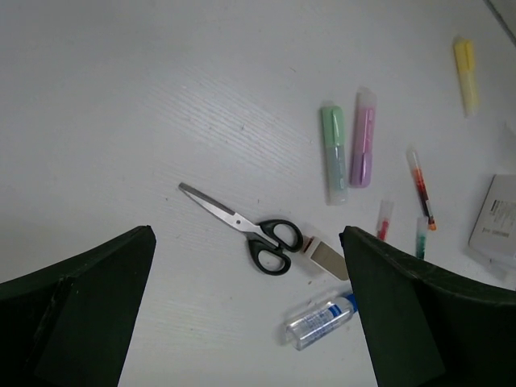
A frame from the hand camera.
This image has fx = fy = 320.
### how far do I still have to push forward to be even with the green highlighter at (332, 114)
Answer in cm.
About 21.8 cm, forward only.

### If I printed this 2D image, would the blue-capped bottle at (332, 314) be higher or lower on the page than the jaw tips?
The blue-capped bottle at (332, 314) is lower in the 2D image.

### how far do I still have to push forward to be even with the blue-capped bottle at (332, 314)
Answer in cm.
About 5.1 cm, forward only.

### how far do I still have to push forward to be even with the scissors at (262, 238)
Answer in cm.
About 10.2 cm, forward only.

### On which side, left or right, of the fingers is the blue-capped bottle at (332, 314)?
That's right.

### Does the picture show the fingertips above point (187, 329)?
Yes.

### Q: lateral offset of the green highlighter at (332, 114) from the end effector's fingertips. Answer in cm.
From here, 8.9 cm right.

